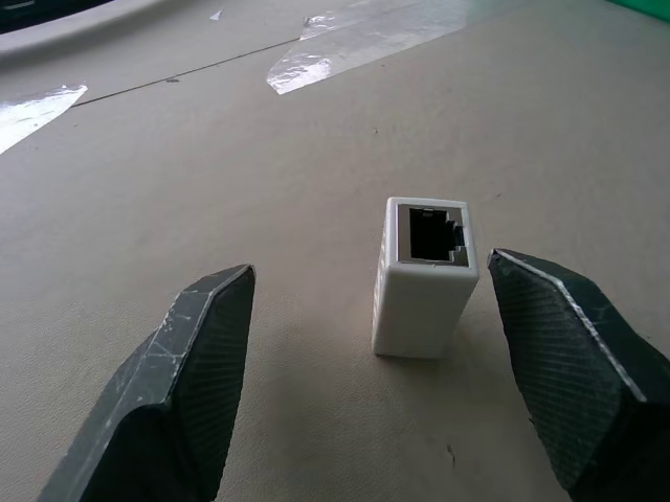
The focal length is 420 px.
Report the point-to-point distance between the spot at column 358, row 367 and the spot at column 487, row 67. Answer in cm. 16.2 cm.
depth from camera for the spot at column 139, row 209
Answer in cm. 14.2 cm.
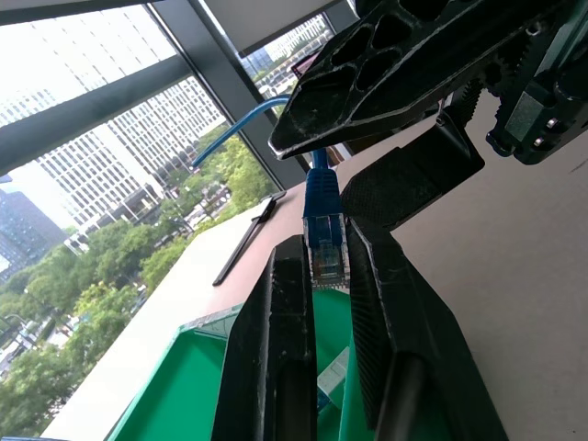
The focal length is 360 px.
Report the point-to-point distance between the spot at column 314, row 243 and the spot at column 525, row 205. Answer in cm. 26.9 cm.
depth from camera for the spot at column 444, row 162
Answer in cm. 13.6 cm.
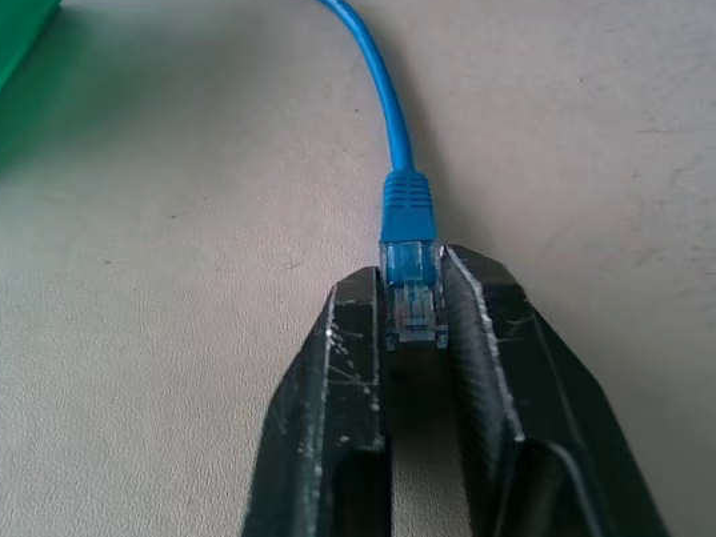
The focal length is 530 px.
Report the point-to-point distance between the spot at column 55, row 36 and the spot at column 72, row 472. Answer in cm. 14.2 cm.
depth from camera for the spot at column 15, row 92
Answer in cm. 14.9 cm.
